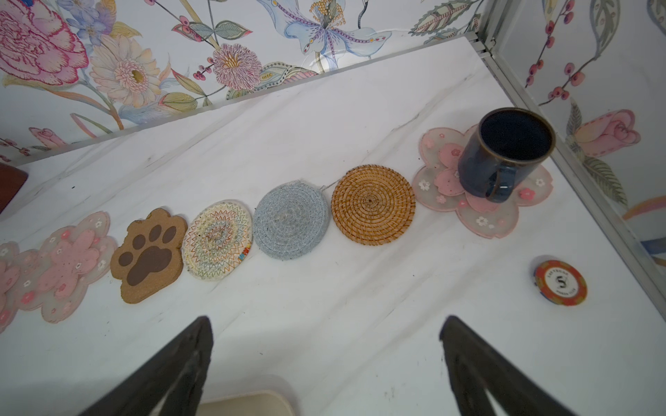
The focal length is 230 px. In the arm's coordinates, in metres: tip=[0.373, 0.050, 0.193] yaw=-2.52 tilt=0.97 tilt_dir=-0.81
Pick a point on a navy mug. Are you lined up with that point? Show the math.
Navy mug: pixel (512, 140)
Spot straight below the gripper: (354, 329)
Offset right in the image ≈ 0.185 m
Offset up in the image ≈ 0.166 m
Image right, in the arm's axes = (cos(yaw), sin(yaw)) = (cos(-2.52), sin(-2.52)) = (-0.813, -0.582)
Image up, in the arm's axes = (-sin(yaw), cos(yaw)) = (0.582, -0.813)
Move = offset right * image right + offset up * image up = 0.185 * (-0.813, -0.582) + 0.166 * (0.582, -0.813) = (-0.054, -0.243) m
Goal = tip + move = (0.373, 0.050) + (-0.054, -0.243) = (0.319, -0.193) m
Length of the move = sqrt((-0.054)^2 + (-0.243)^2) = 0.249 m
Lined up (within 0.02 m)? 0.249 >= 0.02, so no
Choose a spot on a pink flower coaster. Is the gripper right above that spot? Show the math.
Pink flower coaster: pixel (489, 218)
Spot straight below the gripper: (354, 329)
Offset right in the image ≈ 0.164 m
Offset up in the image ≈ 0.105 m
Image right, in the arm's axes = (cos(yaw), sin(yaw)) = (cos(-2.52), sin(-2.52)) = (-0.813, -0.582)
Image up, in the arm's axes = (-sin(yaw), cos(yaw)) = (0.582, -0.813)
Move = offset right * image right + offset up * image up = 0.164 * (-0.813, -0.582) + 0.105 * (0.582, -0.813) = (-0.072, -0.181) m
Goal = tip + move = (0.373, 0.050) + (-0.072, -0.181) = (0.301, -0.131) m
Length of the move = sqrt((-0.072)^2 + (-0.181)^2) = 0.195 m
Lined up (within 0.02 m)? 0.195 >= 0.02, so no
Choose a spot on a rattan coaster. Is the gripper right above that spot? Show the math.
Rattan coaster: pixel (373, 202)
Spot straight below the gripper: (354, 329)
Offset right in the image ≈ 0.035 m
Offset up in the image ≈ 0.136 m
Image right, in the arm's axes = (cos(yaw), sin(yaw)) = (cos(-2.52), sin(-2.52)) = (-0.813, -0.582)
Image up, in the arm's axes = (-sin(yaw), cos(yaw)) = (0.582, -0.813)
Move = offset right * image right + offset up * image up = 0.035 * (-0.813, -0.582) + 0.136 * (0.582, -0.813) = (0.051, -0.131) m
Goal = tip + move = (0.373, 0.050) + (0.051, -0.131) = (0.424, -0.081) m
Length of the move = sqrt(0.051^2 + (-0.131)^2) = 0.141 m
Lined up (within 0.02 m)? 0.141 >= 0.02, so no
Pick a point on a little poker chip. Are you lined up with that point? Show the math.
Little poker chip: pixel (560, 283)
Spot straight below the gripper: (354, 329)
Offset right in the image ≈ 0.203 m
Offset up in the image ≈ 0.035 m
Image right, in the arm's axes = (cos(yaw), sin(yaw)) = (cos(-2.52), sin(-2.52)) = (-0.813, -0.582)
Image up, in the arm's axes = (-sin(yaw), cos(yaw)) = (0.582, -0.813)
Move = offset right * image right + offset up * image up = 0.203 * (-0.813, -0.582) + 0.035 * (0.582, -0.813) = (-0.145, -0.147) m
Goal = tip + move = (0.373, 0.050) + (-0.145, -0.147) = (0.228, -0.097) m
Length of the move = sqrt((-0.145)^2 + (-0.147)^2) = 0.206 m
Lined up (within 0.02 m)? 0.206 >= 0.02, so no
